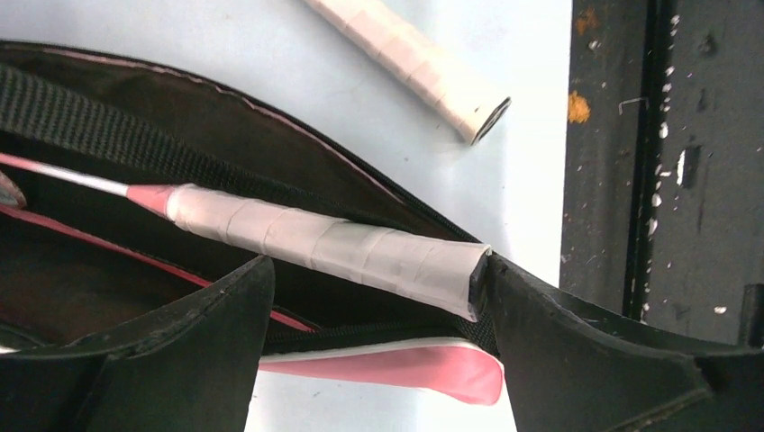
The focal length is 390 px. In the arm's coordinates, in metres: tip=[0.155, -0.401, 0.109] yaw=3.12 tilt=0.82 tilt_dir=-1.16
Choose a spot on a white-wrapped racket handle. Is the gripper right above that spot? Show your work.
White-wrapped racket handle: pixel (468, 101)
Going straight down, the gripper lands at: (379, 263)
Offset right in the image ≈ 0.019 m
Offset up in the image ≈ 0.068 m
Image right, in the arm's axes = (cos(yaw), sin(yaw)) = (cos(3.12), sin(3.12)) = (-1.000, 0.022)
Image up, in the arm's axes = (-sin(yaw), cos(yaw)) = (-0.022, -1.000)
Move = offset right × image right + offset up × image up = 0.019 × (-1.000, 0.022) + 0.068 × (-0.022, -1.000) = (-0.020, -0.068) m
Target = tip + move = (0.155, -0.401) + (-0.020, -0.068) = (0.135, -0.469) m
Length of the move = √((-0.020)² + (-0.068)²) = 0.071 m
Lined up (within 0.02 m)? 0.071 ≥ 0.02, so no
